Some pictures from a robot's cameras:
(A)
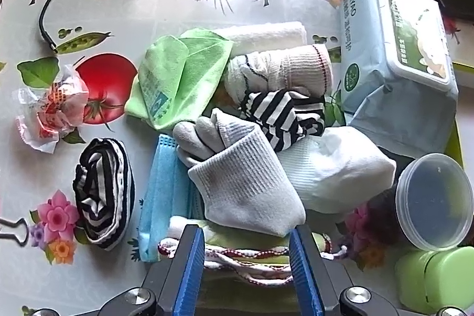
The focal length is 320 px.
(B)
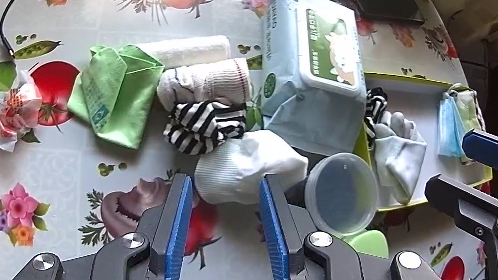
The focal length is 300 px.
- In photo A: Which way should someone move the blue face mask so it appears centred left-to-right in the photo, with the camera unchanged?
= right
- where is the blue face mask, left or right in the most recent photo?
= right
